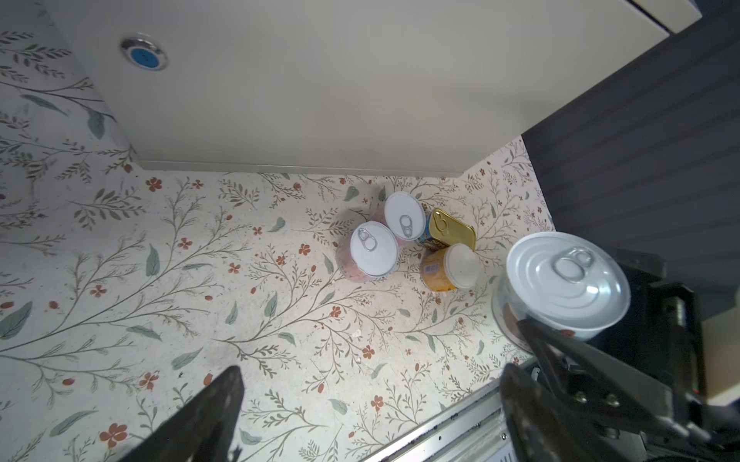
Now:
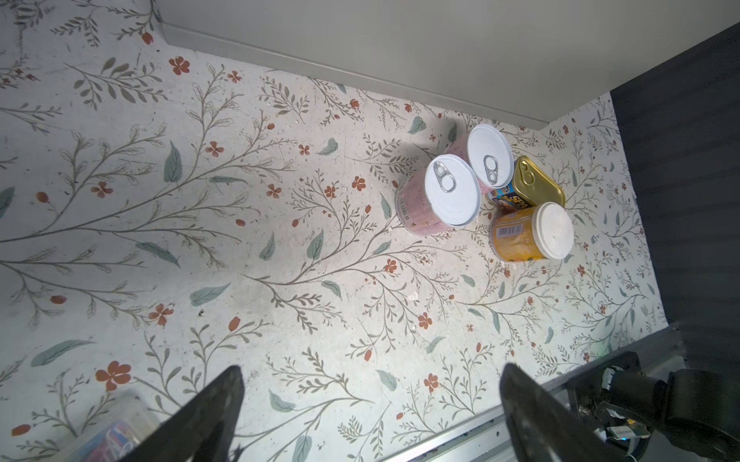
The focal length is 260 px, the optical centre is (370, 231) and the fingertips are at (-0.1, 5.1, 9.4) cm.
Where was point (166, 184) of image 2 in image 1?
[148, 278]
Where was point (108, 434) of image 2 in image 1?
out of view
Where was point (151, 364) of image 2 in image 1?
[142, 421]
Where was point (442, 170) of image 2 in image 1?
[365, 234]
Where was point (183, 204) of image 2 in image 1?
[162, 291]
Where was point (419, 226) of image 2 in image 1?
[354, 278]
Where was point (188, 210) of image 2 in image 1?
[166, 295]
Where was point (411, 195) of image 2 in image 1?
[344, 255]
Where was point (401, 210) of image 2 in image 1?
[341, 264]
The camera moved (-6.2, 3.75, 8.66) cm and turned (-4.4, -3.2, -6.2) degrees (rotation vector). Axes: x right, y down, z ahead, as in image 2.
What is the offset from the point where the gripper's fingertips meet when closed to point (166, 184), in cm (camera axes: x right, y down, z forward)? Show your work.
Same point in image 1: (148, 278)
Lens distortion: small, but non-square pixels can throw off triangulation
Depth by eye: about 22.4 cm
Right of the camera: about -17.6 cm
Down from the camera: about -3.8 cm
From the fingertips = (right, down, depth) - fingertips = (-17.6, -3.8, 22.4) - (-0.1, 5.1, 9.4) = (-17.5, -8.9, 13.0) cm
Between the fingers? no
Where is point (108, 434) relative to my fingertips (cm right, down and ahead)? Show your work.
Same point in image 1: out of view, so can't triangulate
Depth by eye: about 17.9 cm
Right of the camera: about -18.1 cm
Down from the camera: about 13.2 cm
From the fingertips = (right, down, depth) - fingertips = (-18.1, 13.2, 17.9) - (-0.1, 5.1, 9.4) = (-18.0, 8.1, 8.5) cm
Between the fingers? no
